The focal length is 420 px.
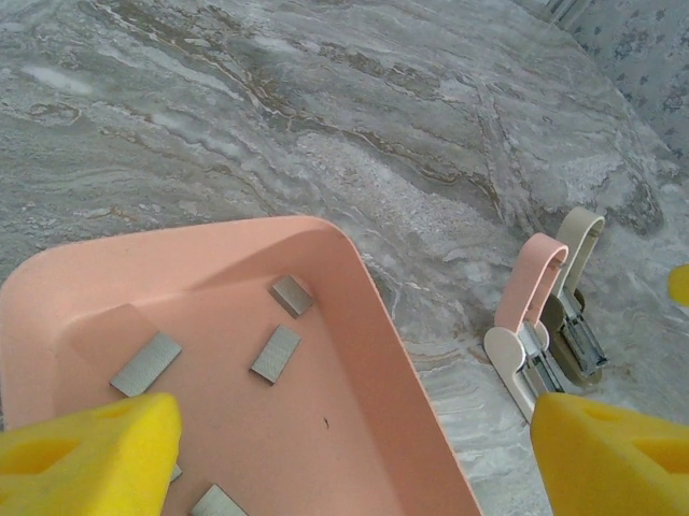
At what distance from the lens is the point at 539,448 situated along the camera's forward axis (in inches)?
3.52

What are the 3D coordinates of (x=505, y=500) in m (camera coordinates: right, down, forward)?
(0.077, 0.120, 0.207)

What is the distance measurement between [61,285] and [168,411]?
95 millimetres

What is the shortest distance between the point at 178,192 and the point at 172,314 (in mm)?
71

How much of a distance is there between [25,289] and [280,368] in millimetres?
100

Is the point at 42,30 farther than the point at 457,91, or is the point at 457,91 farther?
the point at 457,91

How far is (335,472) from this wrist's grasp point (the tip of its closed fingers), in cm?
10.4

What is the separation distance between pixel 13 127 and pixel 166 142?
6.9 cm

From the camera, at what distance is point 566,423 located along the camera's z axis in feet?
0.257

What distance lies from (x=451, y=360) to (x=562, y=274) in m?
0.088

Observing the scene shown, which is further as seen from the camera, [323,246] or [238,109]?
[238,109]

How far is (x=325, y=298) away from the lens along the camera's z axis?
0.701 feet

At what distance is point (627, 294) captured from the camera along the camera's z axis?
0.341 meters

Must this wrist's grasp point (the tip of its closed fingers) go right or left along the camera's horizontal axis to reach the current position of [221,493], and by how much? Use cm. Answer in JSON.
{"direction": "left", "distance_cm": 4.9}

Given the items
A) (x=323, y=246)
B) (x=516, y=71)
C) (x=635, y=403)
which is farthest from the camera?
(x=516, y=71)

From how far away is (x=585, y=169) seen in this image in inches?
16.76

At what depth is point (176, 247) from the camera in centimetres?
16.8

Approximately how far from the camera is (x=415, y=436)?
0.570 feet

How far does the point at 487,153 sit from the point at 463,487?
0.937 ft

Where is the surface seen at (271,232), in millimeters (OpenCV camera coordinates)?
(-35, -12, 188)

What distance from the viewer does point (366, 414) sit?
0.197 meters

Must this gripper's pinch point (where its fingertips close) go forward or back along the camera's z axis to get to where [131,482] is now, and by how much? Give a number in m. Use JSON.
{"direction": "back", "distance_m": 0.018}

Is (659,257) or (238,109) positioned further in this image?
(659,257)

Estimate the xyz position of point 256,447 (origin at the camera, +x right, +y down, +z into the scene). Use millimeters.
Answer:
(-38, 78, 173)

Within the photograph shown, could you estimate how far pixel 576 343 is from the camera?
0.263 m

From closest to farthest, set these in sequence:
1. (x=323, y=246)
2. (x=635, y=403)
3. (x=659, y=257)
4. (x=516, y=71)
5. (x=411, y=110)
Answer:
(x=323, y=246) < (x=635, y=403) < (x=411, y=110) < (x=659, y=257) < (x=516, y=71)

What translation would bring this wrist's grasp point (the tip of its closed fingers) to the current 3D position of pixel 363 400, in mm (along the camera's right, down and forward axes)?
(5, 32, 105)
